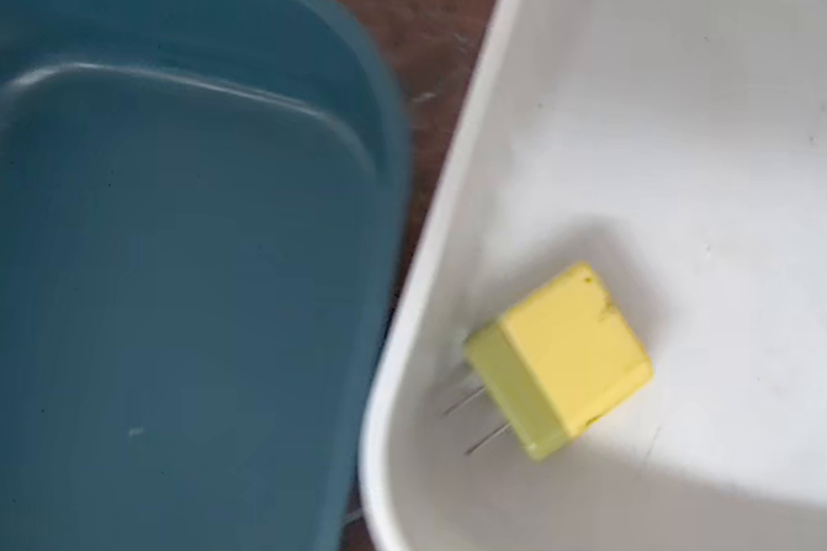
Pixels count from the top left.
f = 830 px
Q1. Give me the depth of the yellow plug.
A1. 24.7cm

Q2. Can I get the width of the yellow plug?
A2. 4.5cm

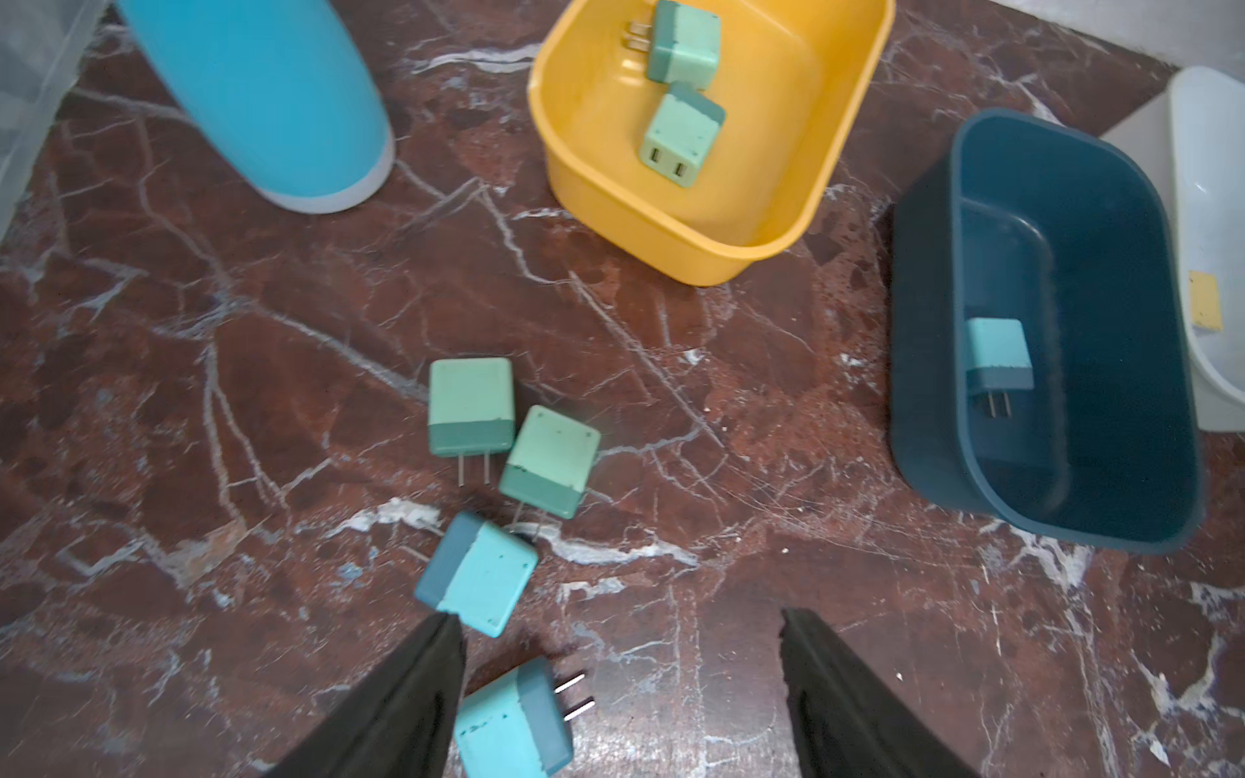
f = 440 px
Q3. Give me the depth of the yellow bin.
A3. 33.1cm

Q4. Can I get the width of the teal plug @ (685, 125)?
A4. 4.0cm

